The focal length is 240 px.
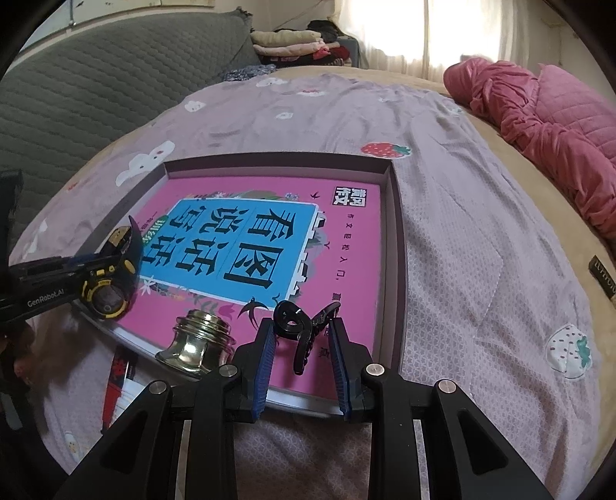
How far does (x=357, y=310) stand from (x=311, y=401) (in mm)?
63

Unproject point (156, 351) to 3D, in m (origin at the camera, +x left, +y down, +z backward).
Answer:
(0.100, 0.059, -0.131)

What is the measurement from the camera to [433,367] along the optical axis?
0.117 m

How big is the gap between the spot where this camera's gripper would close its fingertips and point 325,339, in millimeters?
14

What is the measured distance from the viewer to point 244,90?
61.4cm

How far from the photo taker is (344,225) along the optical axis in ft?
0.644

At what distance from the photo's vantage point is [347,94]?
1.643ft

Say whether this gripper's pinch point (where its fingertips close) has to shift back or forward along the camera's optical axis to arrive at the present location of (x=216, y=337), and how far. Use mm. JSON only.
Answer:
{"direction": "back", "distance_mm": 19}

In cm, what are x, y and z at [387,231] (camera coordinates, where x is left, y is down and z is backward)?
(-6.7, -2.6, -18.1)

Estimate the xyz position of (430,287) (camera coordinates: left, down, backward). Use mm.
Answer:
(-92, 17, -154)

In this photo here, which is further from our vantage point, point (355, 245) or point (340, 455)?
point (355, 245)

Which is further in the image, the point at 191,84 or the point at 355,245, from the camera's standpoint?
the point at 191,84

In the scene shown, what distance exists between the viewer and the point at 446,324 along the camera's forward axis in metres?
0.132

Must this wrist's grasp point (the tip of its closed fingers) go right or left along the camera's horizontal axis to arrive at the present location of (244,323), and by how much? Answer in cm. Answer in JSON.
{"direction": "left", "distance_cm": 3.9}

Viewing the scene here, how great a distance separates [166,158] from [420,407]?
473 mm

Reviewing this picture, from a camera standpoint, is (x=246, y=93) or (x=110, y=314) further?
(x=246, y=93)

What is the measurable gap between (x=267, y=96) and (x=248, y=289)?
602 millimetres

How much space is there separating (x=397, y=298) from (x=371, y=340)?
2.9cm

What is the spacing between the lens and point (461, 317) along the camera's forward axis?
141 mm

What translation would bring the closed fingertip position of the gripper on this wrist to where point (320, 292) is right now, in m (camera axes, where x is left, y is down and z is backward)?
(-0.010, -0.018, -0.027)

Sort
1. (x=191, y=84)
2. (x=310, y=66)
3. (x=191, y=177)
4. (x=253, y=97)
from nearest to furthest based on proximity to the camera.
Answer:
(x=191, y=177), (x=253, y=97), (x=191, y=84), (x=310, y=66)

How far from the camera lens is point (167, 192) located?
0.871 ft

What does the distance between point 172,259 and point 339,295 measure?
5.68 inches

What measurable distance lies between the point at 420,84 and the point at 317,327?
1.279 meters

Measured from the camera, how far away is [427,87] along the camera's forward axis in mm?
766

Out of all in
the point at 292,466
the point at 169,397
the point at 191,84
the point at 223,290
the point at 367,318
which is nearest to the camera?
the point at 169,397

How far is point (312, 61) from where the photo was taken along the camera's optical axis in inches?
49.14
